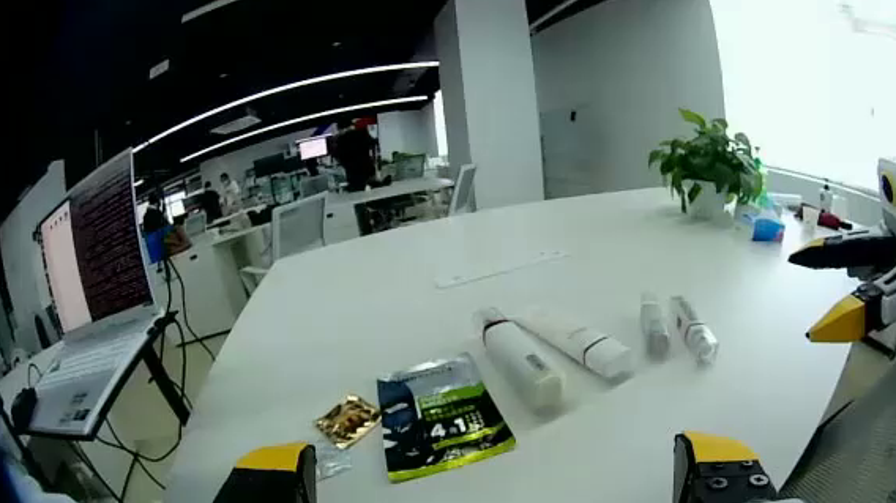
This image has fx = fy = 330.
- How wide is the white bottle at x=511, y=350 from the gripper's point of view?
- 4.6 centimeters
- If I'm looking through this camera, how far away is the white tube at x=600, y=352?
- 34.3 centimeters
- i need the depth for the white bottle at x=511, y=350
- 34.7 centimeters
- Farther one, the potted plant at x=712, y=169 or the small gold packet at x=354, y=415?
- The potted plant
